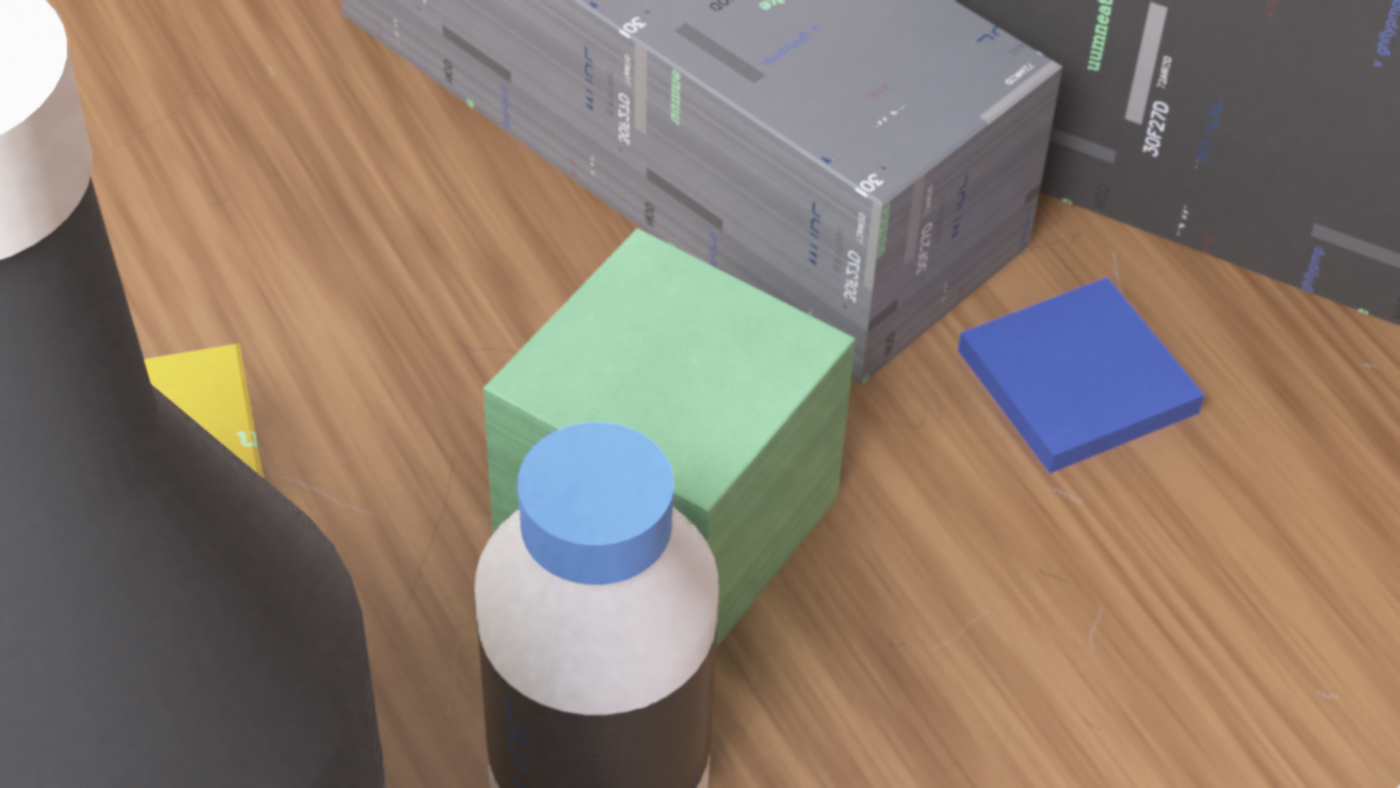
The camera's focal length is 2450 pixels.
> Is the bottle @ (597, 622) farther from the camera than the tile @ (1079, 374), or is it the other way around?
tile
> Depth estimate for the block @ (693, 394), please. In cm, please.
54.9
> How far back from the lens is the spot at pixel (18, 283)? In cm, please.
27.3
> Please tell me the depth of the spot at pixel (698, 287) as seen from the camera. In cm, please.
57.0
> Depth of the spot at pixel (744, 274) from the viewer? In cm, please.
64.1
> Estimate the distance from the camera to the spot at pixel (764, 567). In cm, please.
58.2
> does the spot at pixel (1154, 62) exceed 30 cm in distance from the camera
yes
